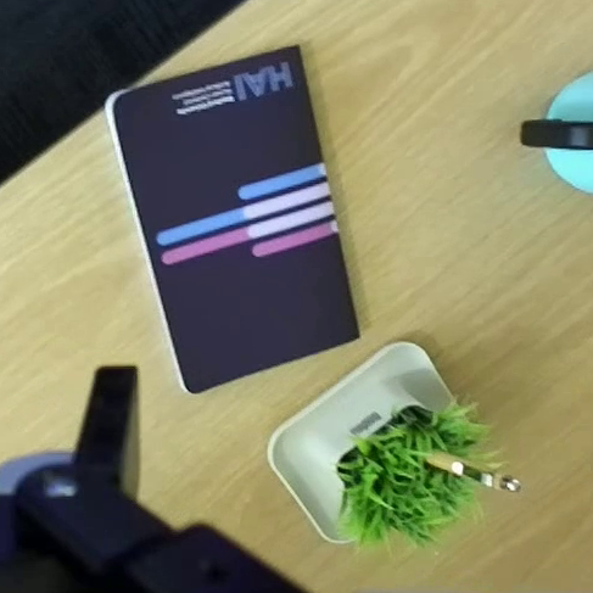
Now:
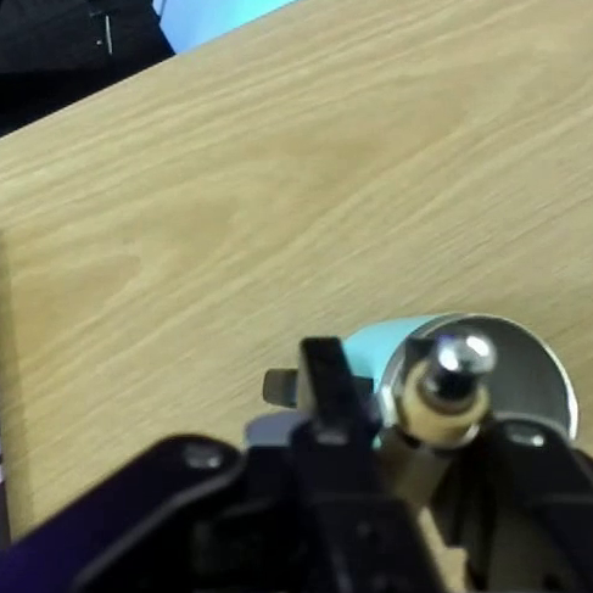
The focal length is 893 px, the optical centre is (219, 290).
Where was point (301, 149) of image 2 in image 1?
out of view
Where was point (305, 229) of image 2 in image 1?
[527, 4]
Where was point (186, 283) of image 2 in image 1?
[445, 61]
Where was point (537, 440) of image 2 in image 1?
on the gripper
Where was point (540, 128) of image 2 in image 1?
out of view
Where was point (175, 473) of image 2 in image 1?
on the gripper
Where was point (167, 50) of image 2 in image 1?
out of view
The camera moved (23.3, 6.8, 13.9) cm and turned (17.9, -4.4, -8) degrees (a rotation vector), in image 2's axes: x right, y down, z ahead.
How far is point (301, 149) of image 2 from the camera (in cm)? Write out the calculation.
Same point in image 1: out of view, so can't triangulate
Depth ≈ 50.8 cm
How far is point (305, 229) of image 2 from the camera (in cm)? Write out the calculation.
Same point in image 1: (527, 4)
Lens distortion: small
With the camera's turn undone = (527, 4) rotated by (-17.9, 4.4, 8) degrees = (609, 337)
Disparity in x = 609 − 305 = 304 px
Pixels from centre = 609 − 219 = 390 px
Depth = (focal length × move right − pixels from centre × move ahead) ÷ disparity = (893 × 23.3 − 390 × 13.9) ÷ 304 = (20806.9 − 5421) ÷ 304 = 15385.9 ÷ 304 = 50.6 cm
